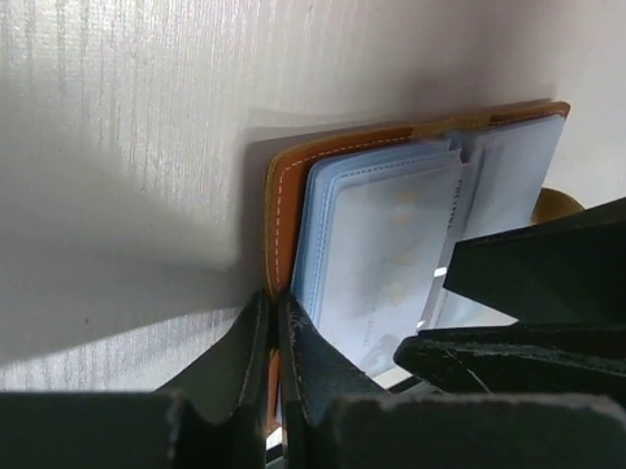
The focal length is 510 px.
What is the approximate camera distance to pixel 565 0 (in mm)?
189

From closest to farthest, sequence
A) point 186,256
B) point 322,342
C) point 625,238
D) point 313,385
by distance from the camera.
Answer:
point 313,385 → point 322,342 → point 186,256 → point 625,238

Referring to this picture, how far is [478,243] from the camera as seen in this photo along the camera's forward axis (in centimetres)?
18.1

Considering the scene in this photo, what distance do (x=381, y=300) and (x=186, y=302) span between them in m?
0.070

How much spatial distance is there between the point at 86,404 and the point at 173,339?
0.348ft

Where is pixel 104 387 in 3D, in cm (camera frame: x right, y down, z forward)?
(-5.3, 3.9, 12.5)

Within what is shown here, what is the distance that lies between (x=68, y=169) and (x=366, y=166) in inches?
2.95

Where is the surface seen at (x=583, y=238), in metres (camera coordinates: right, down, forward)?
(0.084, 0.001, 0.162)

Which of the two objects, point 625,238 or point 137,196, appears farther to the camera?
point 625,238

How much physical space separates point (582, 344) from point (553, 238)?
0.048m

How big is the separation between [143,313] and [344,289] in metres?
0.061

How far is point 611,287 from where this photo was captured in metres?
0.168

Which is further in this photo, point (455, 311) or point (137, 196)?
point (455, 311)

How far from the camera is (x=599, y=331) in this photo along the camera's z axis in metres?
0.128

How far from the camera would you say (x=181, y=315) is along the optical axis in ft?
0.434

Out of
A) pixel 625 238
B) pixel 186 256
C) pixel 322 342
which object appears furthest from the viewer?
pixel 625 238

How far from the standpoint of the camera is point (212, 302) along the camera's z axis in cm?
13.7

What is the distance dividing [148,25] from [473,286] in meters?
0.143

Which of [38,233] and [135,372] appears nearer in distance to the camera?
[38,233]

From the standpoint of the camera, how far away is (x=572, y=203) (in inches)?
8.91

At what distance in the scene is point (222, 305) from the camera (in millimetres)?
141

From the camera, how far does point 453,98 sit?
170mm

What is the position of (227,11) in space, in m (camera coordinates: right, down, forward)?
(-0.018, -0.046, 0.105)
